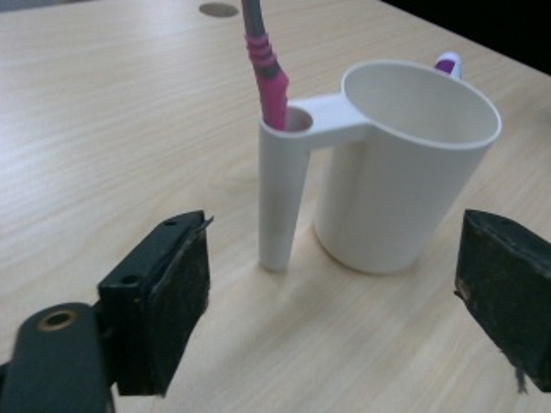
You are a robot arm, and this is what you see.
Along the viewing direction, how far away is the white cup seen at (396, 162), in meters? 0.157 meters
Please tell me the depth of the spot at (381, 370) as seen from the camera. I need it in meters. 0.179 meters
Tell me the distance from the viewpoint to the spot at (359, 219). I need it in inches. 7.5 inches
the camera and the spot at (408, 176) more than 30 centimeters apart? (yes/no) no
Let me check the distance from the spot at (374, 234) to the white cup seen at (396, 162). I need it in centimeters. 5.0 centimeters
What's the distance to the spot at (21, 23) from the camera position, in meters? 0.395 meters
